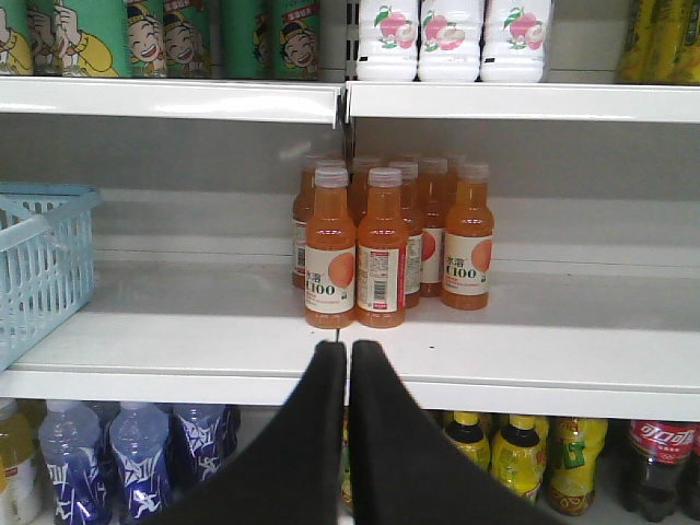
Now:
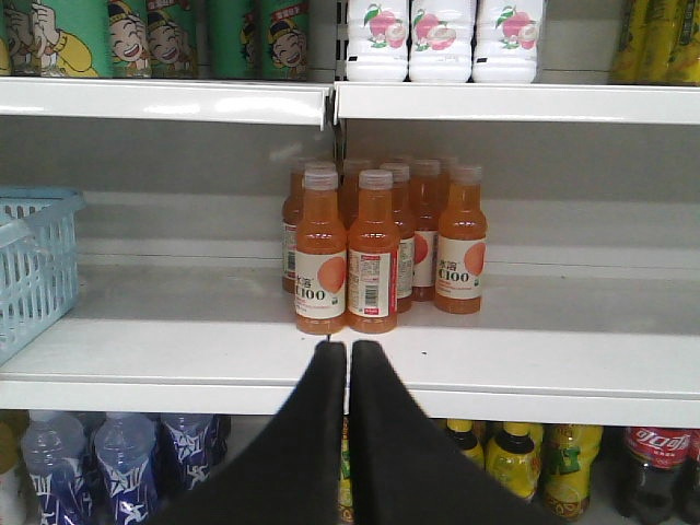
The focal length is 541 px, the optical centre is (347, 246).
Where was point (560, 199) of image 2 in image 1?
[567, 197]
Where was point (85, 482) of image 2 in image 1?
[100, 472]
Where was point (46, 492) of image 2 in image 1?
[62, 481]
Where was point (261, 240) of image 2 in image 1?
[272, 236]
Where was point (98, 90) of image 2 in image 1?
[118, 89]
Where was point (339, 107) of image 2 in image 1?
[350, 106]
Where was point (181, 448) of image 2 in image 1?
[193, 440]
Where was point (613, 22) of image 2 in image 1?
[619, 23]
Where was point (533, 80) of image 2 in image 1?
[539, 79]
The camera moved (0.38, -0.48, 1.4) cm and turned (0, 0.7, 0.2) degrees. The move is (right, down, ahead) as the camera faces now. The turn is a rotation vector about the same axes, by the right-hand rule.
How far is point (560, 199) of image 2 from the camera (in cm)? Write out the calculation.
Same point in image 1: (567, 197)
Lens distortion: small
With the camera's turn undone = (567, 197) rotated by (0, -0.7, -0.2) degrees = (559, 196)
Disparity in y = 196 - 199 = -3 px, too small to triangulate
Depth by eye ≈ 83.9 cm
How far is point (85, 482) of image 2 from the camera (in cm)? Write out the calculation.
Same point in image 1: (100, 472)
Lens distortion: small
With the camera's turn undone = (100, 472) rotated by (0, -0.7, -0.2) degrees = (93, 474)
Disparity in x = 93 - 85 = 8 px, too small to triangulate
Depth by eye ≈ 69.9 cm
